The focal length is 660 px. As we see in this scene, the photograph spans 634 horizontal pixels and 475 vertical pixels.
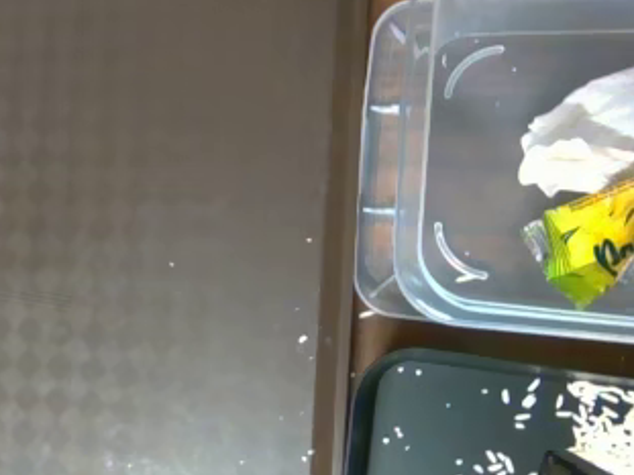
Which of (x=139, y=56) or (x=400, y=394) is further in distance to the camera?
(x=139, y=56)

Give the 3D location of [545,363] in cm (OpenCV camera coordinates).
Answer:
(9.4, 5.4, 29.9)

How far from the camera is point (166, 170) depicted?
316mm

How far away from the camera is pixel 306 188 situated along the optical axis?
0.310m

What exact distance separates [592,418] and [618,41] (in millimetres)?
157

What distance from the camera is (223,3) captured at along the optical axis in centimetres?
31.9

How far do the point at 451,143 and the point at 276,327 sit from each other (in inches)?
4.41

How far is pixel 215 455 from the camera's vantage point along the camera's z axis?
0.996ft

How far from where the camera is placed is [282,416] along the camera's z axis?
0.303m

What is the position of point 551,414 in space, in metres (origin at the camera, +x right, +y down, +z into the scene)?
(0.096, 0.075, 0.295)

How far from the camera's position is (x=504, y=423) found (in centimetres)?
29.6

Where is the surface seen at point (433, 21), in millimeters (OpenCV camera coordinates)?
(48, -94, 305)

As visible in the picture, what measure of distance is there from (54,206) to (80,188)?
0.017 meters

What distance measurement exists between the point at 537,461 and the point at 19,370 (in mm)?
244

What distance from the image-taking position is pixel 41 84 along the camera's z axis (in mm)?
324

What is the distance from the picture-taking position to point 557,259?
0.870 feet

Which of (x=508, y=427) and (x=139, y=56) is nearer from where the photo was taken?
(x=508, y=427)

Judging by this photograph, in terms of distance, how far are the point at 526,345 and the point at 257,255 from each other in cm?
12.2

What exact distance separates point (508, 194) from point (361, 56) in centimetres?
8.9

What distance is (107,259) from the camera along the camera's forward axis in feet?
1.033
